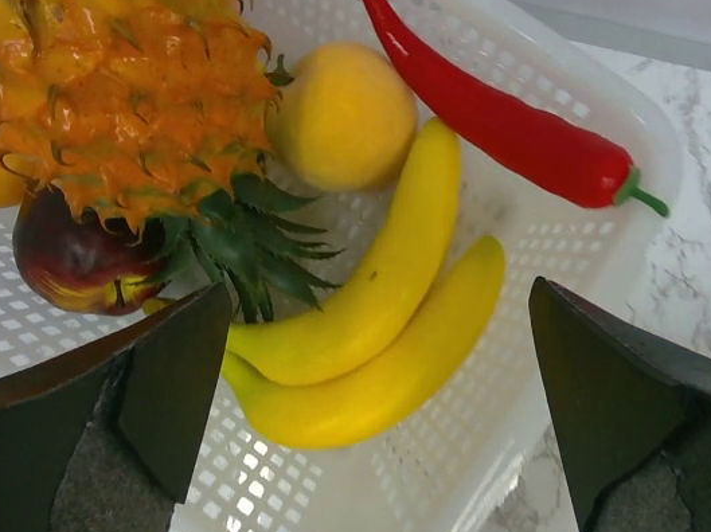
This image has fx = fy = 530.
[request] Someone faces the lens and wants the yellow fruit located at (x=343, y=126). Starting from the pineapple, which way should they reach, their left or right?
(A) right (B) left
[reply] B
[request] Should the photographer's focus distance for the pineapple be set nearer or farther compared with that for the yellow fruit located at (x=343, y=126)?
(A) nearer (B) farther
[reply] A
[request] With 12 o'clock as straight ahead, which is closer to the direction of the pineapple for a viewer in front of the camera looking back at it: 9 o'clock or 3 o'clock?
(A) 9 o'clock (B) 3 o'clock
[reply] B
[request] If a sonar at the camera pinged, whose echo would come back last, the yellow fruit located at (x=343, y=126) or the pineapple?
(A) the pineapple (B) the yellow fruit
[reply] B
